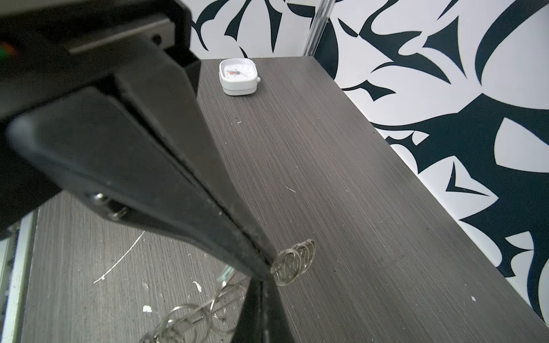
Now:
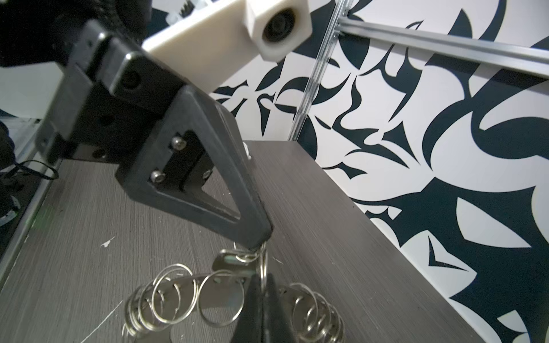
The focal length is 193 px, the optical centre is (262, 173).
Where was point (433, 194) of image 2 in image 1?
[474, 114]
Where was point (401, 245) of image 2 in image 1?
[419, 171]
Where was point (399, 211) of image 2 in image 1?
[425, 136]
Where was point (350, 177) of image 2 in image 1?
[374, 98]
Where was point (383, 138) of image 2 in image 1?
[426, 44]
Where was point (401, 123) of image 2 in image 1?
[454, 21]
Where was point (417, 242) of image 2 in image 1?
[439, 168]
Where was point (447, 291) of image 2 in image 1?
[459, 214]
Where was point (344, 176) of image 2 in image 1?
[367, 98]
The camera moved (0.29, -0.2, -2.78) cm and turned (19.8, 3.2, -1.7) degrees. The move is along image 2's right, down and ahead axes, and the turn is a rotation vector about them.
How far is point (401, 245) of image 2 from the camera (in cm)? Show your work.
In image 1: (419, 171)
Lens distortion: small
Without the rotation = (419, 171) rotated by (-19.8, -3.2, 1.7) degrees = (410, 244)
Disparity in x = 410 - 401 = 9 px, too small to triangulate
Estimated depth ~ 51.4 cm
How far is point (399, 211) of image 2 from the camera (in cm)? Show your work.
In image 1: (425, 136)
Lens distortion: small
Without the rotation = (425, 136) rotated by (-19.8, -3.2, 1.7) degrees = (407, 208)
Disparity in x = 407 - 399 = 8 px, too small to triangulate
Estimated depth ~ 51.7 cm
